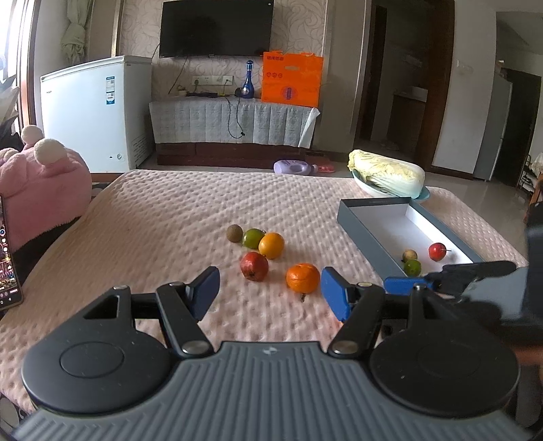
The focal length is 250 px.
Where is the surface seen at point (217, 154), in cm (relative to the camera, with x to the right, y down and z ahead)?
(-39.2, -43.0, 180.8)

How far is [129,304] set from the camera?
78mm

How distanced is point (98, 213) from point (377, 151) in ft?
9.65

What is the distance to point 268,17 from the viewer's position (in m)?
1.59

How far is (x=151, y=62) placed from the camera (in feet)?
5.61

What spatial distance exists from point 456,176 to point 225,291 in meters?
3.25

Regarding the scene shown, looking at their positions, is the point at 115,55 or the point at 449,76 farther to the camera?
the point at 449,76

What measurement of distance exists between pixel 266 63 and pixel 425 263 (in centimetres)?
161.4

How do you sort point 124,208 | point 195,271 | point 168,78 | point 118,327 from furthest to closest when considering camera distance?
point 168,78 → point 124,208 → point 195,271 → point 118,327

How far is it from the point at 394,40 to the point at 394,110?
1061 mm

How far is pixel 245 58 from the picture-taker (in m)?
1.80

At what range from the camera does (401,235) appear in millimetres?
410

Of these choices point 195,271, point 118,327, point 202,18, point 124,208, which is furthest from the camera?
point 202,18

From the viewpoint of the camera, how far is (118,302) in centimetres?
7.9

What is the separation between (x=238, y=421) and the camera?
0.04 metres

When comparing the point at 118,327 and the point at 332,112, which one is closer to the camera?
the point at 118,327

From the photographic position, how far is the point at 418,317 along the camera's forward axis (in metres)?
0.07

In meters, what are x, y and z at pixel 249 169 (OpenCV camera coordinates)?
(-0.162, -0.327, 1.869)

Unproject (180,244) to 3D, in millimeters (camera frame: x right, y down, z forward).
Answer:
(-130, 46, 349)

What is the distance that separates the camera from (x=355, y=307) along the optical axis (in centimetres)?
8.4

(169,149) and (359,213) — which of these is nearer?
(359,213)

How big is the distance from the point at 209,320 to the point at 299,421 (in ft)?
0.76

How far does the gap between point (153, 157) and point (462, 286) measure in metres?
2.17
